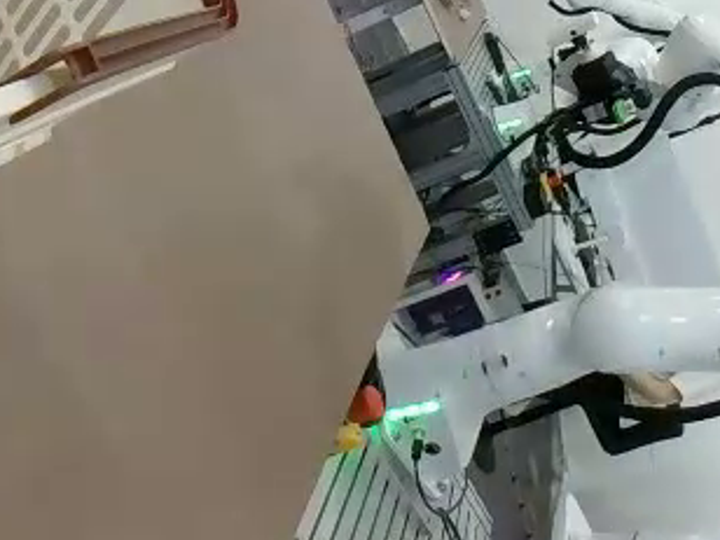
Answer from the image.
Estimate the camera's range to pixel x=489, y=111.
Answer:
The camera is 242.9 centimetres from pixel x=489, y=111.
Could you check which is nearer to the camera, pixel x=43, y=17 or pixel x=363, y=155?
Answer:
It's pixel x=43, y=17.
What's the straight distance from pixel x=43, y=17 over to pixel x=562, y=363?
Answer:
Estimated: 82.9 centimetres.
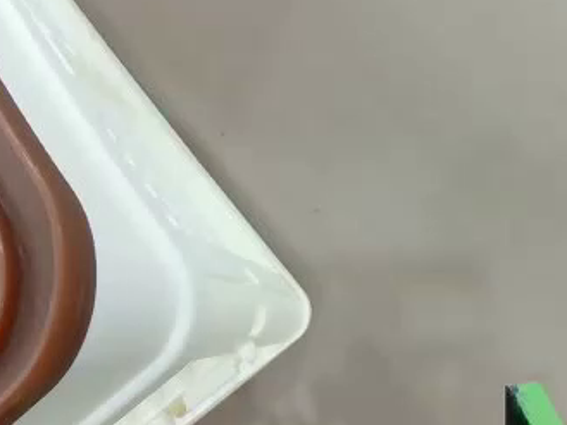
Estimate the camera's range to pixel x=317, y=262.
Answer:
The camera is 26.8 centimetres from pixel x=317, y=262.
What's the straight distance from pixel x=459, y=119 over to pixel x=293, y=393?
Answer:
Estimated: 14.1 centimetres.
